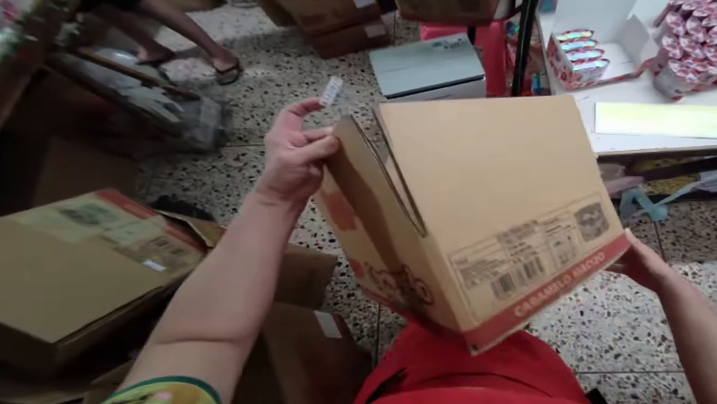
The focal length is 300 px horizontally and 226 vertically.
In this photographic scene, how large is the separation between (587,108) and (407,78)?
536 millimetres

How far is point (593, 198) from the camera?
329 millimetres

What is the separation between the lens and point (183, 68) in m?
2.02

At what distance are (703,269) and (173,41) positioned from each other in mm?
2835

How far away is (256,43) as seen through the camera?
1.88 m

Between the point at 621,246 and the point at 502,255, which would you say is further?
the point at 621,246

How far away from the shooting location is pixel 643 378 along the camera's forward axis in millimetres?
762

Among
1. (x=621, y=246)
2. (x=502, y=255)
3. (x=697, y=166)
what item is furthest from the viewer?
(x=697, y=166)

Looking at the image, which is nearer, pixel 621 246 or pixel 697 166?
pixel 621 246

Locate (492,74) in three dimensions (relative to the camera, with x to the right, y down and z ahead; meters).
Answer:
(0.540, -0.704, 1.126)

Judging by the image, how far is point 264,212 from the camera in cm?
36.6

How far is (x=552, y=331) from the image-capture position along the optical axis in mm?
935

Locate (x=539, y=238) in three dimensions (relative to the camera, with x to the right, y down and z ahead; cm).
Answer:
(19.9, 5.6, 29.3)

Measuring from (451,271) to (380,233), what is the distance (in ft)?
0.34

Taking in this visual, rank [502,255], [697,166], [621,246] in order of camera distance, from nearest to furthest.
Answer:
[502,255] < [621,246] < [697,166]

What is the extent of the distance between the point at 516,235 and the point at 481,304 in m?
0.10

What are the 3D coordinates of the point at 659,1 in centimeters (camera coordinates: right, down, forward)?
(72.8, -67.9, 53.4)

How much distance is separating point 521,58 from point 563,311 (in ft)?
3.93

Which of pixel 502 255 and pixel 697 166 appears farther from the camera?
pixel 697 166

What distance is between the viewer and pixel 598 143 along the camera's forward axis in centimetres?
49.8

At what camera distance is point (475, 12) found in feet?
2.78

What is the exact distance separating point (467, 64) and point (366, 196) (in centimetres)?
79.3

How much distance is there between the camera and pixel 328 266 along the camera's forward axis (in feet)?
4.23
